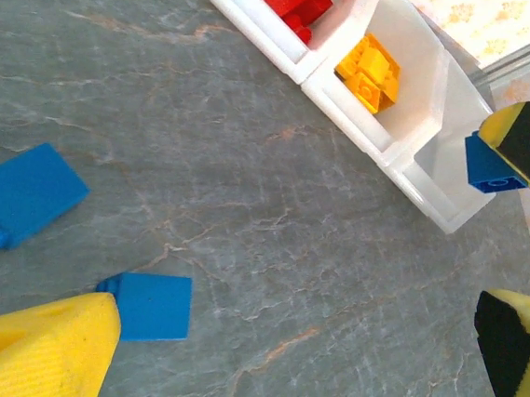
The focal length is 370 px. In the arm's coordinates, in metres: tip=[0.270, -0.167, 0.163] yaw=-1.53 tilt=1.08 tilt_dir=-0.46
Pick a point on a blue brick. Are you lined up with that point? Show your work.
Blue brick: at (152, 301)
Where the gripper would land, going straight down: (131, 325)
Gap right in the picture ≈ 0.008 m
Gap up in the picture ≈ 0.012 m
Picture right, in the arm's axes = (cos(yaw), sin(yaw)) = (cos(-1.53), sin(-1.53)) = (0.041, -0.999)
Picture up, in the arm's axes = (-sin(yaw), cos(yaw)) = (0.999, 0.041)
Move = gap right · picture right + gap up · picture up = 0.008 · (0.041, -0.999) + 0.012 · (0.999, 0.041) = (0.012, -0.008) m
Target = tip + move = (0.270, -0.167) + (0.012, -0.008) = (0.282, -0.175) m
Distance to move = √(0.012² + (-0.008)²) = 0.014 m
Lined up (within 0.02 m)? 0.014 < 0.02, so yes
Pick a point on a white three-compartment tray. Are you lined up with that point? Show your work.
White three-compartment tray: at (413, 138)
Where the gripper would land, going straight down: (131, 325)
Gap right in the picture ≈ 0.228 m
Gap up in the picture ≈ 0.174 m
Picture right, in the arm's axes = (cos(yaw), sin(yaw)) = (cos(-1.53), sin(-1.53)) = (0.041, -0.999)
Picture up, in the arm's axes = (-sin(yaw), cos(yaw)) = (0.999, 0.041)
Move = gap right · picture right + gap up · picture up = 0.228 · (0.041, -0.999) + 0.174 · (0.999, 0.041) = (0.183, -0.221) m
Target = tip + move = (0.270, -0.167) + (0.183, -0.221) = (0.453, -0.388) m
Distance to move = √(0.183² + (-0.221)²) = 0.287 m
Lined up (within 0.02 m)? 0.287 ≥ 0.02, so no
